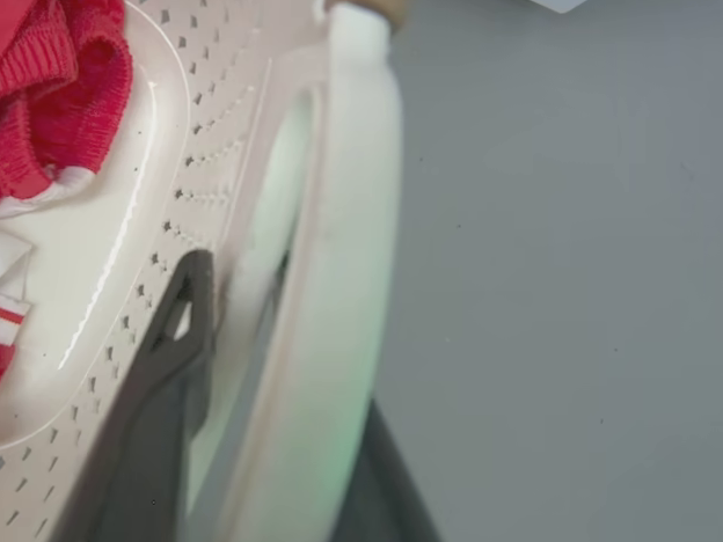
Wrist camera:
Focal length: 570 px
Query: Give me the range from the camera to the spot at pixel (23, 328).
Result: 0.206 meters
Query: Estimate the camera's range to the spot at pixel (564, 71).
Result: 0.494 meters
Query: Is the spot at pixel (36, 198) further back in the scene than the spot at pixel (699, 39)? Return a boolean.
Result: False
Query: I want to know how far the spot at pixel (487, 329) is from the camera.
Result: 0.463 meters
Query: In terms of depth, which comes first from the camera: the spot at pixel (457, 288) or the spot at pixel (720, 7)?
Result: The spot at pixel (457, 288)
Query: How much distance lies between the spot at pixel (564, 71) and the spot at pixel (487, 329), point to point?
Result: 0.218 meters
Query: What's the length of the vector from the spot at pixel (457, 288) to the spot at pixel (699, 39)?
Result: 0.304 meters
